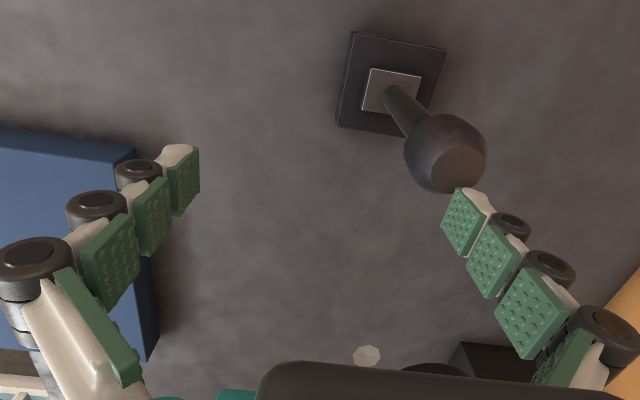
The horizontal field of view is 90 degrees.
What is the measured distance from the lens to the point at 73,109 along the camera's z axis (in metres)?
0.37

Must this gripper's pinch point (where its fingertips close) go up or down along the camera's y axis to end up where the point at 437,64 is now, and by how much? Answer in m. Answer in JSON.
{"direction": "up", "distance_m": 0.124}

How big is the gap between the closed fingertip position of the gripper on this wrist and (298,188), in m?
0.27

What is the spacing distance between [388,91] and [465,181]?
0.15 metres

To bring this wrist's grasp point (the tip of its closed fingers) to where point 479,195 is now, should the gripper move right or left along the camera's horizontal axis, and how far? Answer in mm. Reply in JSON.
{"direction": "right", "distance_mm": 66}

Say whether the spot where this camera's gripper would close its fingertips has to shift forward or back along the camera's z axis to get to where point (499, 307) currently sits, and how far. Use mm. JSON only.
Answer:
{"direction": "back", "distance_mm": 40}

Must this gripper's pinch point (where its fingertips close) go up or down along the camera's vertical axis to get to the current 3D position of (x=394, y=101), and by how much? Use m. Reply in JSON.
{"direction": "up", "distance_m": 0.073}

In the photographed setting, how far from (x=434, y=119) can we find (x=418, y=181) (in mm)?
34

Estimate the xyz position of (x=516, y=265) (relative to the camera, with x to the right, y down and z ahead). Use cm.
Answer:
(6.9, 2.3, 11.3)

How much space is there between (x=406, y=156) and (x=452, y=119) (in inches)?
1.16

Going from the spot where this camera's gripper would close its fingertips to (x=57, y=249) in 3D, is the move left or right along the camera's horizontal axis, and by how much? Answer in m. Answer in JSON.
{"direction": "left", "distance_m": 0.065}

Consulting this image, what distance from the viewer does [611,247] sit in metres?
0.47

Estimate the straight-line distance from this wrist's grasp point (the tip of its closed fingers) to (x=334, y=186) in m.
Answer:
0.27

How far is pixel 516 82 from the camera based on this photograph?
1.151 feet

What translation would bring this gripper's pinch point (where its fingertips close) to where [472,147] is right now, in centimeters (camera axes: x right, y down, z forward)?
(6.8, -1.9, 0.2)

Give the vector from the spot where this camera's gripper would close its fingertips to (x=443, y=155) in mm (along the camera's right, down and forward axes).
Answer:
(55, -16, 4)

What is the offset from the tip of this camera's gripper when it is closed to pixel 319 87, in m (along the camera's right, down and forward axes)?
(-0.004, -0.119, 0.205)

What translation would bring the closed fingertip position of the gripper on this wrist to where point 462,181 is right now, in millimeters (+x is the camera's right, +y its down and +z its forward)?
(67, -4, 11)

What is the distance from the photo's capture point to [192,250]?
0.47 metres

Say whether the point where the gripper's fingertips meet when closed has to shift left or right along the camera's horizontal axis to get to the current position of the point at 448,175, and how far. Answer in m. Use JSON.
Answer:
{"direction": "right", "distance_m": 0.060}
